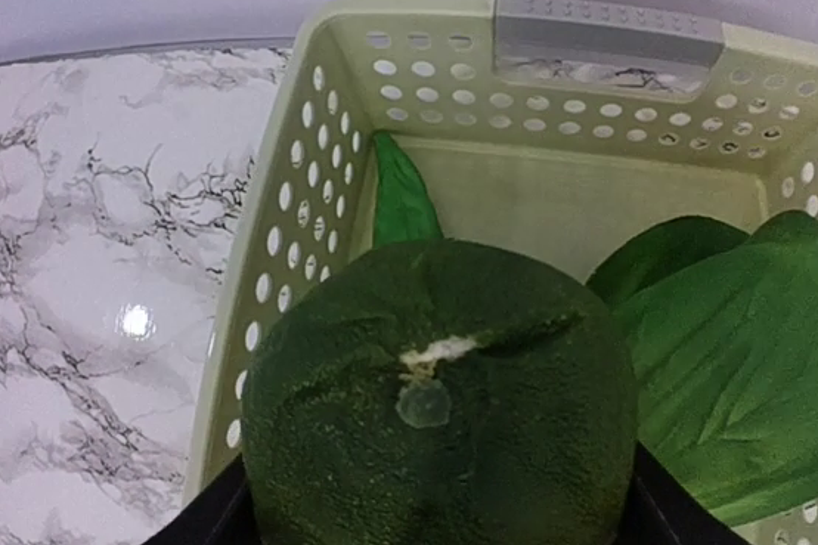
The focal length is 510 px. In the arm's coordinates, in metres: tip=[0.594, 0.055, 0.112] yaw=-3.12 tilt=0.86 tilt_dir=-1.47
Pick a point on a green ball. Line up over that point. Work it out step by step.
Green ball: pixel (437, 403)
Spot straight below the gripper: (430, 456)
Offset right in the picture: about 0.005 m
Offset up in the picture: about 0.011 m
Picture right, in the arm's axes = (cos(yaw), sin(yaw)) = (cos(-3.12), sin(-3.12)) = (-1.000, -0.022)
Picture up, in the arm's axes = (-sin(yaw), cos(yaw)) = (0.022, -1.000)
Move = offset right * picture right + offset up * picture up = 0.005 * (-1.000, -0.022) + 0.011 * (0.022, -1.000) = (-0.005, -0.011) m
New position = tip + move = (0.594, 0.055) + (-0.005, -0.011) = (0.589, 0.044) m
Distance to move = sqrt((-0.005)^2 + (-0.011)^2) = 0.012 m
Already lined up (within 0.02 m)? 0.012 < 0.02, so yes
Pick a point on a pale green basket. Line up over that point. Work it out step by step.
Pale green basket: pixel (334, 144)
Spot straight below the gripper: (430, 456)
Offset right in the picture: about -0.039 m
Offset up in the picture: about 0.104 m
Picture right, in the arm's axes = (cos(yaw), sin(yaw)) = (cos(-3.12), sin(-3.12)) = (-1.000, -0.022)
Picture up, in the arm's axes = (-sin(yaw), cos(yaw)) = (0.022, -1.000)
Move = offset right * picture right + offset up * picture up = -0.039 * (-1.000, -0.022) + 0.104 * (0.022, -1.000) = (0.041, -0.103) m
New position = tip + move = (0.594, 0.055) + (0.041, -0.103) = (0.635, -0.048) m
Distance to move = sqrt(0.041^2 + (-0.103)^2) = 0.111 m
Already lined up (within 0.02 m)? 0.111 >= 0.02, so no
